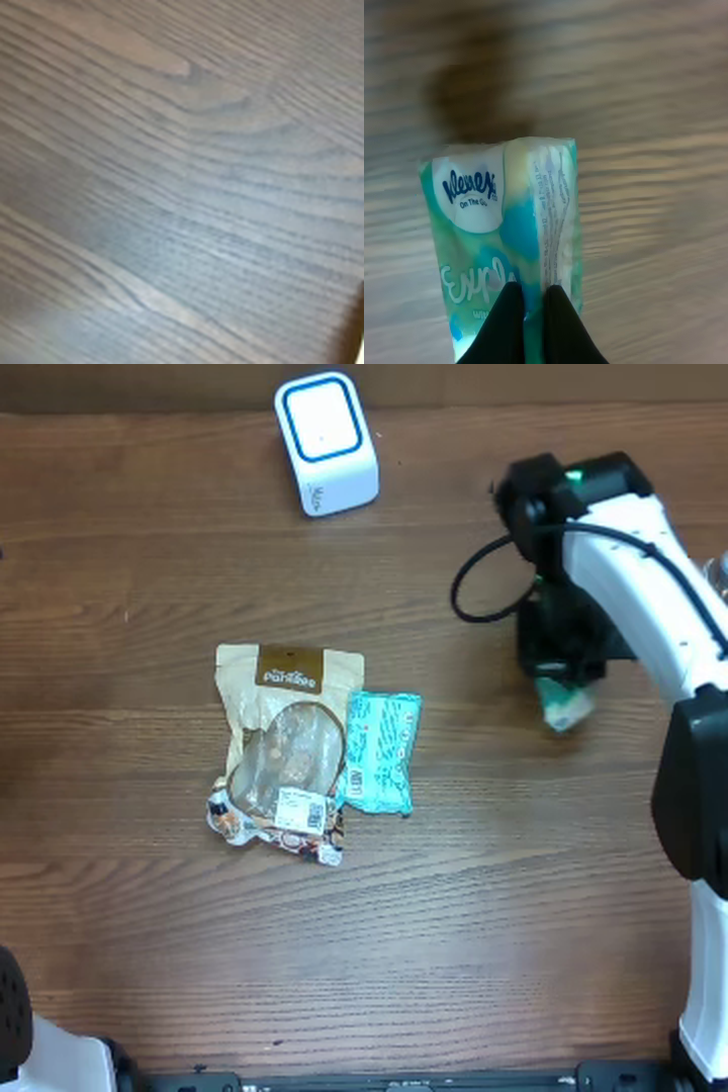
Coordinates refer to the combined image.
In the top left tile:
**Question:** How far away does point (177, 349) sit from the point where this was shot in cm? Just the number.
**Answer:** 41.3

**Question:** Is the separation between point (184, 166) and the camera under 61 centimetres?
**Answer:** yep

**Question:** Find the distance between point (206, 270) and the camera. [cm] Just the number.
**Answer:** 41.8

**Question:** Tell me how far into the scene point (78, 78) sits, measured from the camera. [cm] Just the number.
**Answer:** 40.9

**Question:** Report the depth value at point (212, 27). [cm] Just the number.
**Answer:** 42.5

